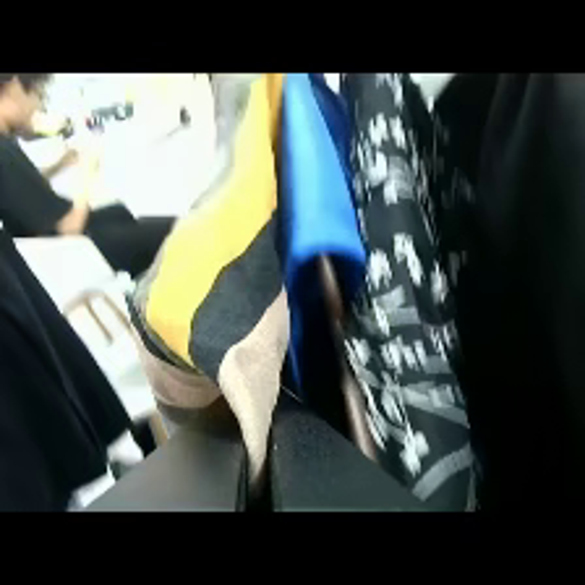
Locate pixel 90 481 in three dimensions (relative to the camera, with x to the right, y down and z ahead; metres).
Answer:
(-0.337, 0.326, 1.235)

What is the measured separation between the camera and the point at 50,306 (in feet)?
3.690

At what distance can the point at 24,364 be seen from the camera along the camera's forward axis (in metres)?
1.070

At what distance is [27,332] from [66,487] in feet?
1.140

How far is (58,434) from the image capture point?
3.777 ft

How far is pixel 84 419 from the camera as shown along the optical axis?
1218 millimetres

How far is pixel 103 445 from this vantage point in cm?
128.1

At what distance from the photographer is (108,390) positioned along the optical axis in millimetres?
1300

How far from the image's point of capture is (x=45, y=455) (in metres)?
1.157

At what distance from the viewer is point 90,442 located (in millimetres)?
1198

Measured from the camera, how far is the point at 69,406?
44.97 inches

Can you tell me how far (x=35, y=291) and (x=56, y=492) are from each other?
0.403 meters

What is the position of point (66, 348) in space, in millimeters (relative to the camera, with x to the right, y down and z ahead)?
(-366, 48, 1171)

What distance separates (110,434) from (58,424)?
19.8 centimetres

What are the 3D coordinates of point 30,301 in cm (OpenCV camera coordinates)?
(-39.9, -4.0, 107.1)
